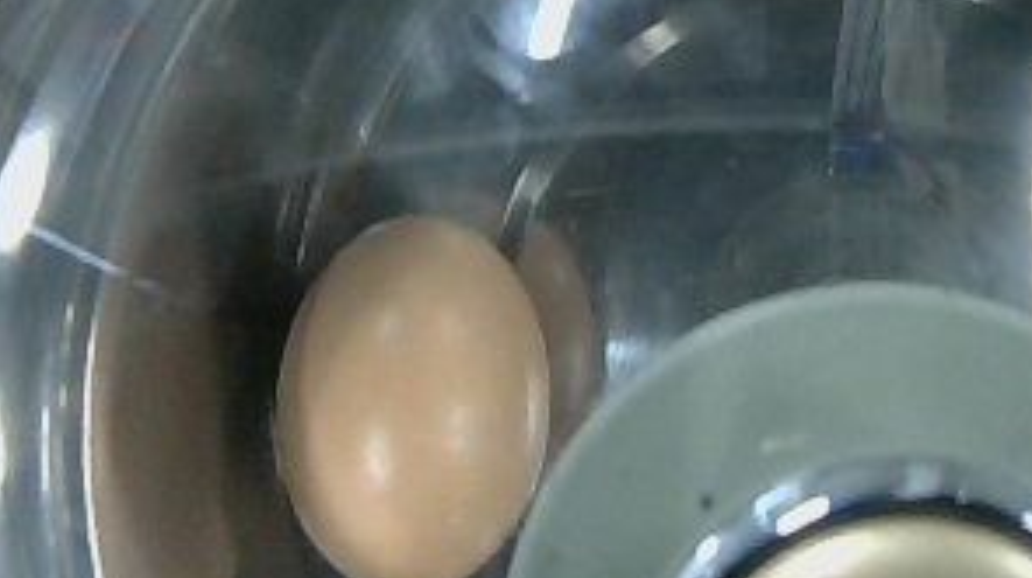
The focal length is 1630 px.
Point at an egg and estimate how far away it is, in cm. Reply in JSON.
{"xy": [414, 376], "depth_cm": 24.5}
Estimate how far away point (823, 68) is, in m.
0.280
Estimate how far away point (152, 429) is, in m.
0.213
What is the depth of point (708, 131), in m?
0.282
